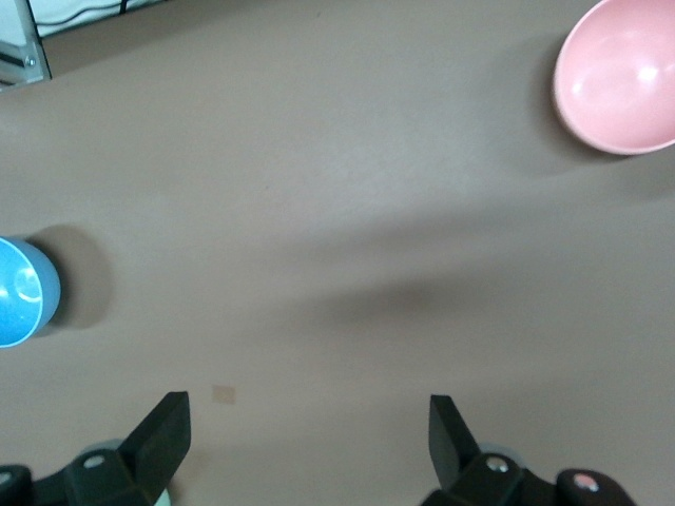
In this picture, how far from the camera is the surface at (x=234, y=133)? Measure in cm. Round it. 46 centimeters.
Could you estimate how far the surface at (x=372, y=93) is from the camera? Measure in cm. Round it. 43 centimeters.
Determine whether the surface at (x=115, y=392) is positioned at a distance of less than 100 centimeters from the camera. Yes.
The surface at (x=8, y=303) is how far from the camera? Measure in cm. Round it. 51 centimeters.
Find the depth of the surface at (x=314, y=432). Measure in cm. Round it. 50 centimeters.
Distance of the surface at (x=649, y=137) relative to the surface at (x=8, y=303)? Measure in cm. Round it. 74 centimeters.
